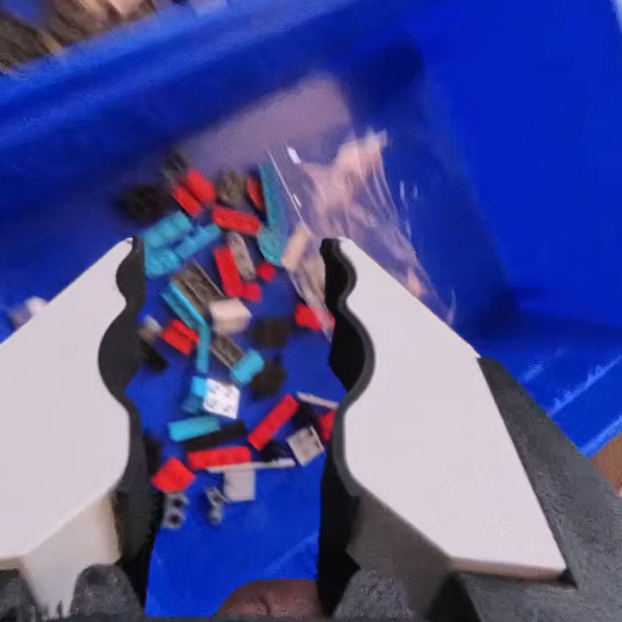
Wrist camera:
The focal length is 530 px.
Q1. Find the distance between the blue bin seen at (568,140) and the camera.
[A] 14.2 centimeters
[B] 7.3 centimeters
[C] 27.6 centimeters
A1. C

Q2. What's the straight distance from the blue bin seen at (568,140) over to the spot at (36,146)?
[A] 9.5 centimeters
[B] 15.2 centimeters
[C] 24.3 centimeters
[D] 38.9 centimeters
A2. C

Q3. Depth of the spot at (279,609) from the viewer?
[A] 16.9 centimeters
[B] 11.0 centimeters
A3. B

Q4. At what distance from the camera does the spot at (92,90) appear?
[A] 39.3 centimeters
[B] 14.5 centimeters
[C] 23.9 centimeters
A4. B

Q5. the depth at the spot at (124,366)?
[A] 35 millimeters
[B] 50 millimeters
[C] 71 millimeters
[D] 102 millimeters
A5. D

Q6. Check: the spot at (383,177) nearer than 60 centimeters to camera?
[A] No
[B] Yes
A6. B

